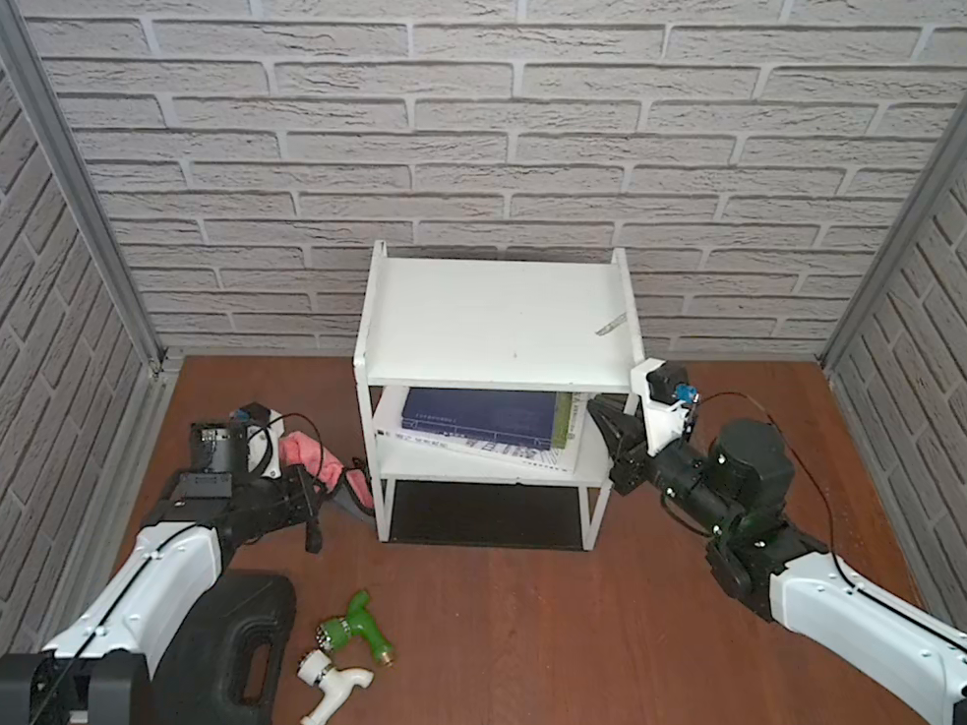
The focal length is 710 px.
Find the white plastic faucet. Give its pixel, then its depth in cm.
(333, 684), 86.0 cm
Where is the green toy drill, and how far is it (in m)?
(333, 634), 0.883 m
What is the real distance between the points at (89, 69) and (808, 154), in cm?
95.3
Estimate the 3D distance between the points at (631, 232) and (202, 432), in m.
0.708
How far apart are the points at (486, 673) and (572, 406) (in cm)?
35.0
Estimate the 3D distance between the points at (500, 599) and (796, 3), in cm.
80.8
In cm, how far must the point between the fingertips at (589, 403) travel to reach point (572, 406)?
10.4
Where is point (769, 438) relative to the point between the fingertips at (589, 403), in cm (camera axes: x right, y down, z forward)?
13.0, 3.6, -16.4
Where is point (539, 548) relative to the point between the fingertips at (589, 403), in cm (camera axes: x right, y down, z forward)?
-3.4, 19.5, 19.2
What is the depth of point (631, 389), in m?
0.700
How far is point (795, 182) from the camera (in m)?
1.012
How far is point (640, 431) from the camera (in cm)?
70.5
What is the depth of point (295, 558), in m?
0.981
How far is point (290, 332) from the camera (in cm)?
122.2
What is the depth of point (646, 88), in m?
0.910
